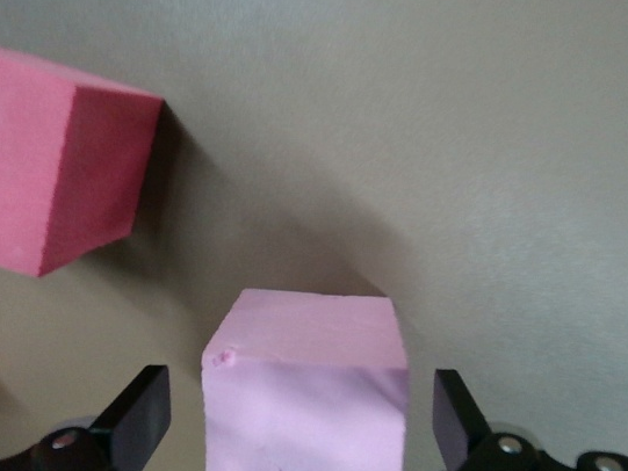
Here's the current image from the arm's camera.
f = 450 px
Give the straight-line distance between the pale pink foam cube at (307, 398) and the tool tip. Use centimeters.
4.3cm

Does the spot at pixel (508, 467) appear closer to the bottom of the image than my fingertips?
yes

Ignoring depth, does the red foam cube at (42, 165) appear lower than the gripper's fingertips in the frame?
no

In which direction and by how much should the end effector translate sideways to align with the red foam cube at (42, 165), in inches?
2.8in to the left

